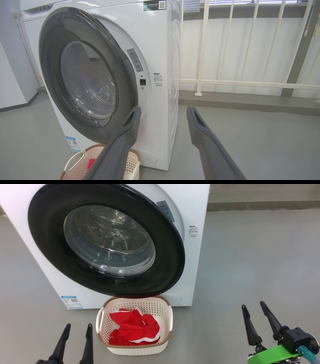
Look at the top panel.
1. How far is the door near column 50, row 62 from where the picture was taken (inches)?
19.0 in
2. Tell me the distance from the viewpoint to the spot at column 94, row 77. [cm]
53.0 cm
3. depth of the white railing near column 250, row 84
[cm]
121.1 cm
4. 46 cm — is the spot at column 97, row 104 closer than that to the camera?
no
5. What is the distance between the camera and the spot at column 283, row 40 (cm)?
110.5 cm
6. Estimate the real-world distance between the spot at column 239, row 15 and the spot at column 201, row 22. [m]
0.335 m
